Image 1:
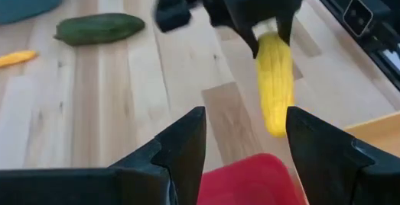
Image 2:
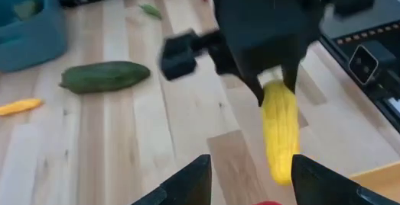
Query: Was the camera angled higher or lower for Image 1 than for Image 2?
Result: lower
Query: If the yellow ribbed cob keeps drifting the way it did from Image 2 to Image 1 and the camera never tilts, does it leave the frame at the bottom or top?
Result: top
